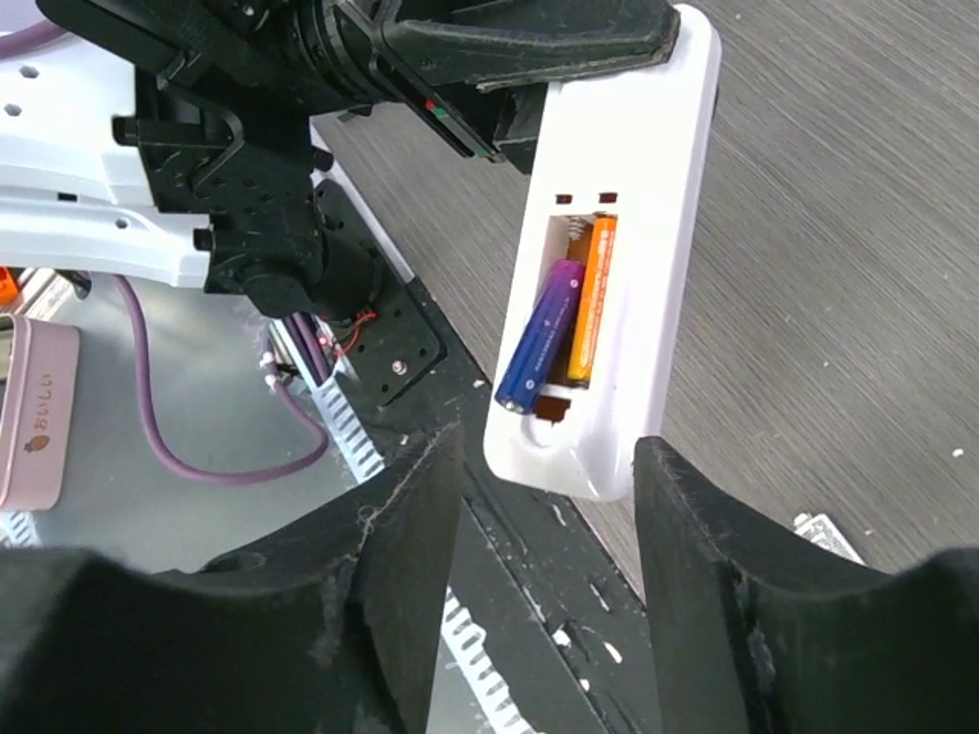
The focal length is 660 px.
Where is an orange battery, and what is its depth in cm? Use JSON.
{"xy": [606, 225], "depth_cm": 17.2}
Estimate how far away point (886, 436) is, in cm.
36.1
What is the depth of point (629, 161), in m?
0.171
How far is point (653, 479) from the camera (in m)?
0.118
